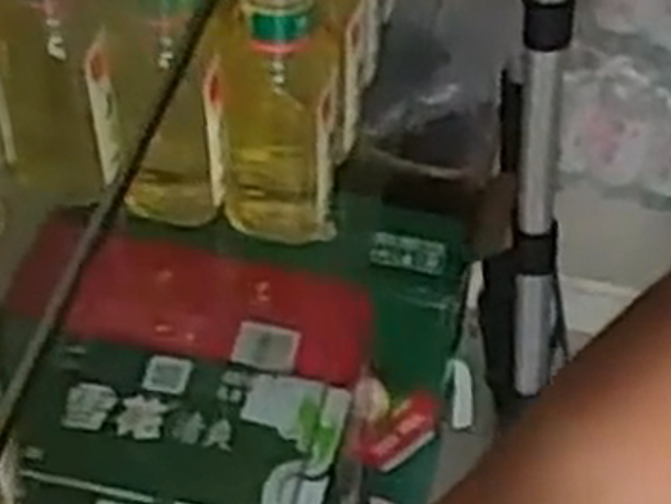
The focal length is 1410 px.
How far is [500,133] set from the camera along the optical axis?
1131 mm

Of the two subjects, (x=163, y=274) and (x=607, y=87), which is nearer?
(x=163, y=274)

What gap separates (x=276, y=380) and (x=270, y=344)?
4.3 cm

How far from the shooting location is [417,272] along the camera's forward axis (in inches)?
43.75

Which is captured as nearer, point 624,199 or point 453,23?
point 453,23

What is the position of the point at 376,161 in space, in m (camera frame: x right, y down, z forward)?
(0.032, -0.071, 1.105)

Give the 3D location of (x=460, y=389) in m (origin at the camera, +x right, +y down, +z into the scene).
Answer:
(0.112, 0.123, 1.261)

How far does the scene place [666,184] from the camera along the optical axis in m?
1.668

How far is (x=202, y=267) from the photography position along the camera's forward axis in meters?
1.055

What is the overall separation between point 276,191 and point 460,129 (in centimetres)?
28.5

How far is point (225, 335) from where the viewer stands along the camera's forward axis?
1067 mm

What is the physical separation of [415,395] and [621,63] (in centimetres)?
54.6

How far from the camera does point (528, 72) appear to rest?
3.783 ft

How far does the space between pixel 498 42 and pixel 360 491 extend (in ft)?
1.524

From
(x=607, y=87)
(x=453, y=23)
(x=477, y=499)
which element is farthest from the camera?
(x=607, y=87)

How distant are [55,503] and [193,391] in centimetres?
13.3

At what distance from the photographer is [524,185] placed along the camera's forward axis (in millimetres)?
1150

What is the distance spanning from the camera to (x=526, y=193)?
1150 mm

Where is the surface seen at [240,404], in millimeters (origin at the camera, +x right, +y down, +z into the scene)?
(-69, 111, 1031)

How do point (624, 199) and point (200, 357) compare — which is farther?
point (624, 199)

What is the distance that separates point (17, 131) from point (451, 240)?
1.329 ft

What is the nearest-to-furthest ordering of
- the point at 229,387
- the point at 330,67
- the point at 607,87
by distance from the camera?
the point at 330,67 → the point at 229,387 → the point at 607,87

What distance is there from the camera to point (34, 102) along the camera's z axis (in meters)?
0.814
